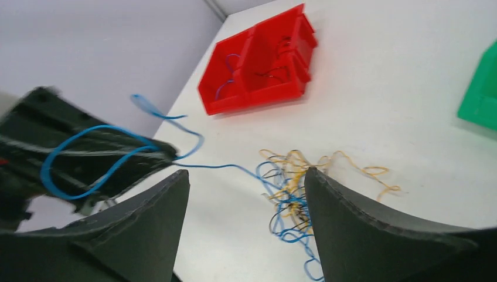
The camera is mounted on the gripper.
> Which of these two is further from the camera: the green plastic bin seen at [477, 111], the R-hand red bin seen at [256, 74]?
The R-hand red bin.
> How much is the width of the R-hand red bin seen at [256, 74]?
Approx. 26.6 centimetres.
